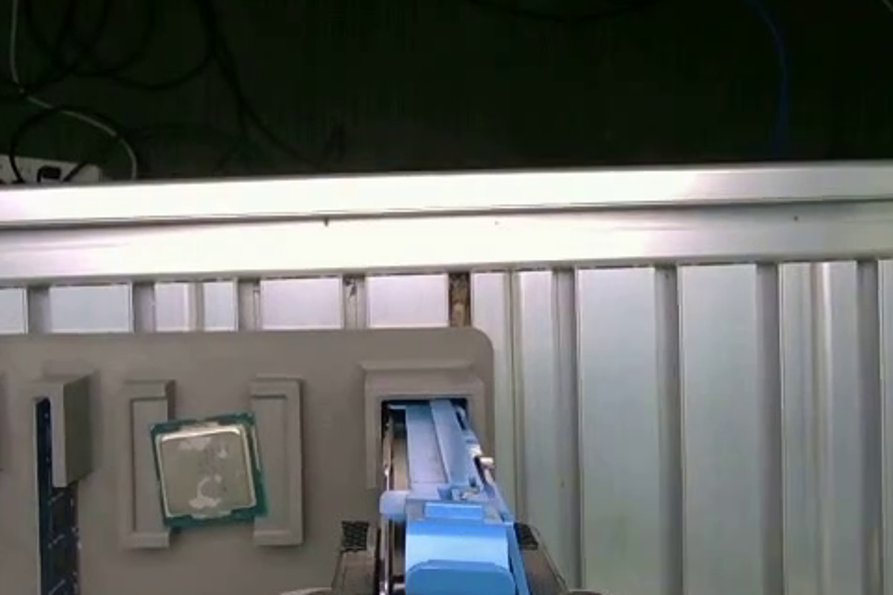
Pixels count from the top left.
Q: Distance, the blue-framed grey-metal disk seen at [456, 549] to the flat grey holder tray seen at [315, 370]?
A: Estimated: 6.1 inches.
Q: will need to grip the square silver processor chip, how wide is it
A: It measures about 1.4 inches.
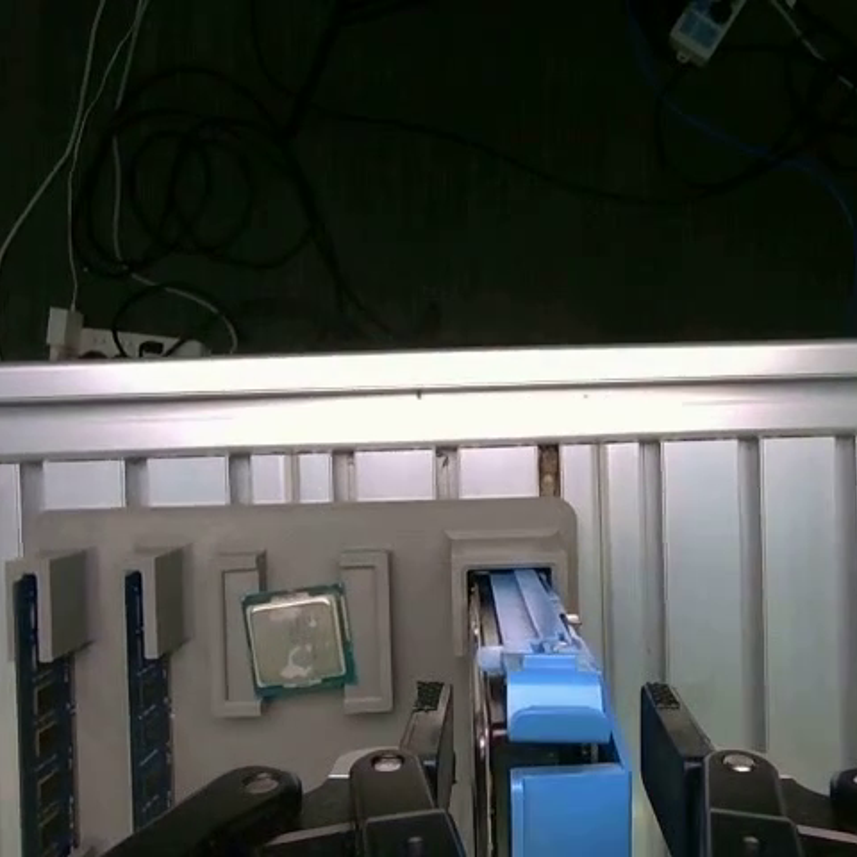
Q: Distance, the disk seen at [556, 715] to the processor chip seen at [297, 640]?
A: Estimated: 6.1 inches.
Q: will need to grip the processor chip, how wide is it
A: It measures about 1.4 inches.
